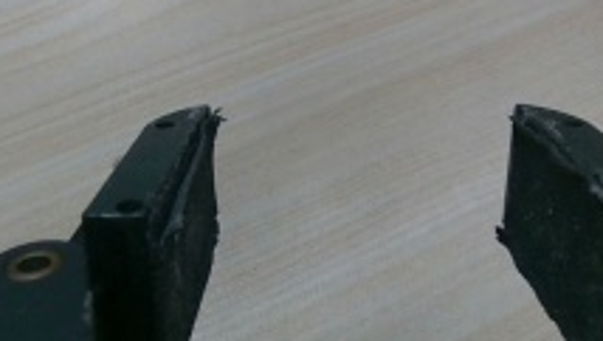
> Looking at this photo, what's the depth of the spot at pixel [29, 139]? A rough figure will do.
19 cm
> In this picture, how far from the camera is the spot at pixel [342, 80]? A rough figure will do.
20 cm
> Give the depth of the spot at pixel [502, 131] relative to the camera. A rough figure will do.
19 cm
